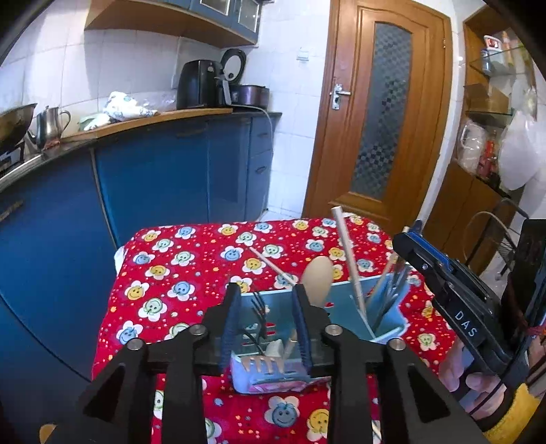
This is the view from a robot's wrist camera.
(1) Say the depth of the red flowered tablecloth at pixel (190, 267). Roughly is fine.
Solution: Roughly 320mm.
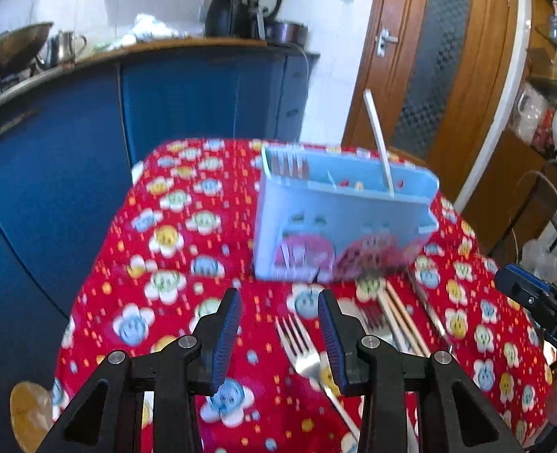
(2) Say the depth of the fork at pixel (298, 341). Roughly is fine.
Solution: Roughly 186mm.
